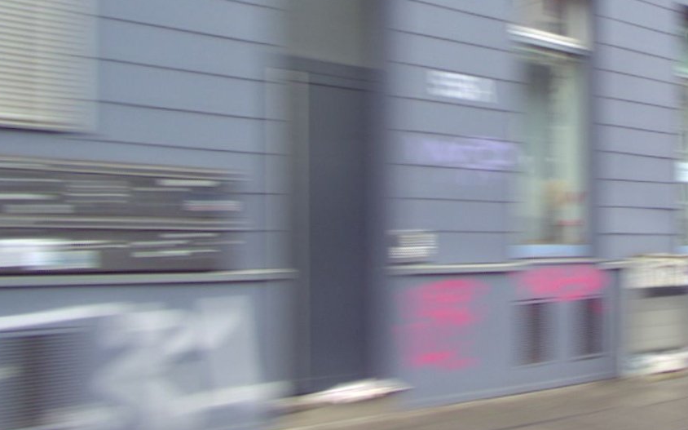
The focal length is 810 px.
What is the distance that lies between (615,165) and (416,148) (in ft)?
7.95

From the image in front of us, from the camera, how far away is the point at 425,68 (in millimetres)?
6736

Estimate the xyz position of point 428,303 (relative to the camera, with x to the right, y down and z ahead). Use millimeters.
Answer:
(699, 706, 6660)

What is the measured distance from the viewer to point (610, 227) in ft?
25.6

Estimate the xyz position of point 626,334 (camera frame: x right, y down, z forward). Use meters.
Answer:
(2.85, 1.16, 7.81)

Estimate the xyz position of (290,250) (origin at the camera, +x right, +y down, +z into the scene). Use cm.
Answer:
(-38, 26, 633)

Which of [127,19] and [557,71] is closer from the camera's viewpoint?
[127,19]

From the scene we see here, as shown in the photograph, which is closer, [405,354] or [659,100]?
[405,354]

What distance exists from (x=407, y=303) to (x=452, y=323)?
50 cm

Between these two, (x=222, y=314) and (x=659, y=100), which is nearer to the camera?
(x=222, y=314)

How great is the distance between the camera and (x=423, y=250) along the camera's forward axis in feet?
21.9

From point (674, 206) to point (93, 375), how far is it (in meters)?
5.91

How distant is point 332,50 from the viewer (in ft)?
21.9

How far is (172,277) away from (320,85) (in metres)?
1.95

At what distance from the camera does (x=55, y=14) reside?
567 centimetres

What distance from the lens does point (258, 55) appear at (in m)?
6.07

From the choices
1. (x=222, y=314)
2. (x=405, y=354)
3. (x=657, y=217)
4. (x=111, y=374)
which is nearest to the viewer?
(x=111, y=374)

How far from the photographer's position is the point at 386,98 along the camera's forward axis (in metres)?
6.81

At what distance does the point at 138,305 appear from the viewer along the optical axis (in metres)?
5.60

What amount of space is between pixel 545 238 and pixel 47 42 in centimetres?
465

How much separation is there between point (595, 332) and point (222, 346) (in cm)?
382

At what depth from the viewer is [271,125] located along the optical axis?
6.18 meters

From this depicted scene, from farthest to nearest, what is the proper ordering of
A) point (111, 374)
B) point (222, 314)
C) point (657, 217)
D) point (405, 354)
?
point (657, 217)
point (405, 354)
point (222, 314)
point (111, 374)
